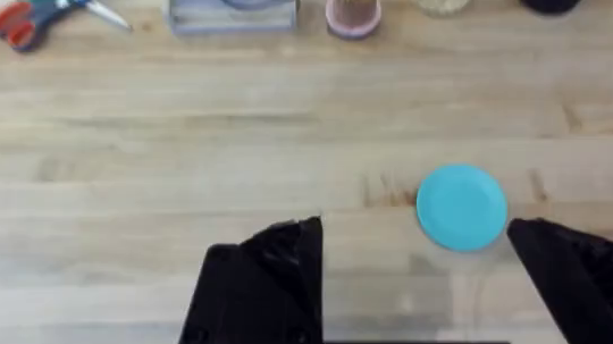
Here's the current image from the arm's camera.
- How far should the jaws open to grab the turquoise plate at [461, 207] in inches?
- 4.5 in
- Report the depth value at the counter at [133, 216]. Measure in inches.
- 21.2 in
- How far does the camera sit from the turquoise plate at [461, 207] in inches?
- 20.9 in
